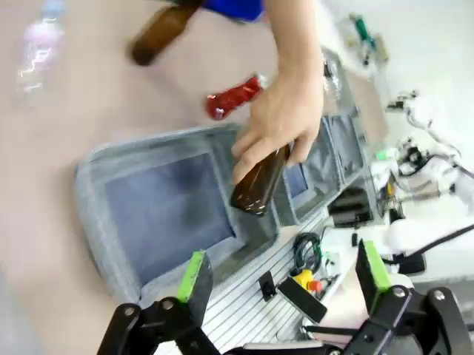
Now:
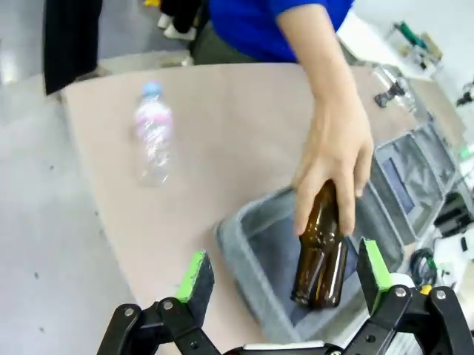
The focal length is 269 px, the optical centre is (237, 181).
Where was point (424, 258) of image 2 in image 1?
[309, 242]
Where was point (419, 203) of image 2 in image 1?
[313, 187]
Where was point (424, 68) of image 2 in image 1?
[365, 64]
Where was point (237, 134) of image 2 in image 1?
[128, 70]
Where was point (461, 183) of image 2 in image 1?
[368, 181]
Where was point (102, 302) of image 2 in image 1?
out of view
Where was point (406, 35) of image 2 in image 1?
[359, 29]
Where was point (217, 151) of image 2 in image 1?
[100, 83]
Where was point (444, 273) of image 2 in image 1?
[329, 262]
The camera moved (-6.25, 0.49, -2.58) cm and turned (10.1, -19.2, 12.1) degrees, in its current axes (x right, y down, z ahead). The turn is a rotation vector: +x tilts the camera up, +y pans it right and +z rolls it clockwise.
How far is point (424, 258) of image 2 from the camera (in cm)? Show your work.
Same point in image 1: (309, 242)
Lens distortion: too large to triangulate
Estimated depth: about 77.9 cm
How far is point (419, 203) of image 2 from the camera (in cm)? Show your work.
Same point in image 1: (313, 187)
Lens distortion: too large to triangulate
Estimated depth: about 63.9 cm
